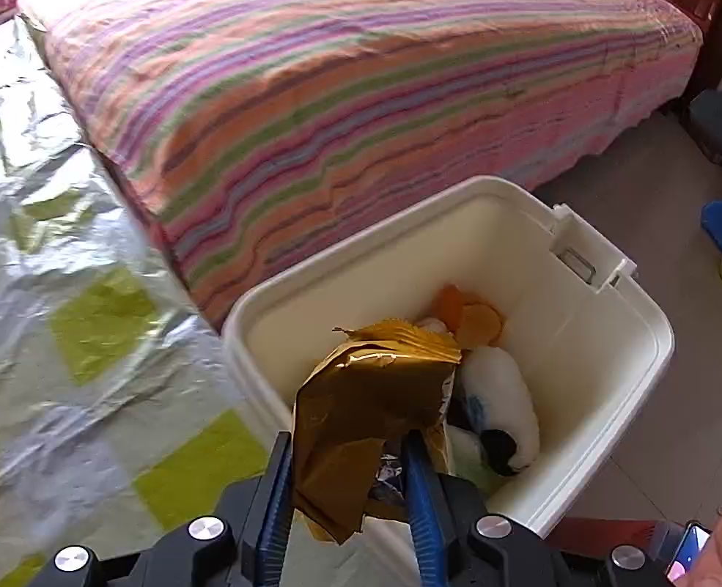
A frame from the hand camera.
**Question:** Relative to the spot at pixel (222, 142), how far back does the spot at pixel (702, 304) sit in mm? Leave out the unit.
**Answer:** 573

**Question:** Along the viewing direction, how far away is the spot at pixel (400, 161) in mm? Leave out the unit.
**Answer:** 506

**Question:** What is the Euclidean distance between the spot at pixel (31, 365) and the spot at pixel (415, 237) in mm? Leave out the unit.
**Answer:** 224

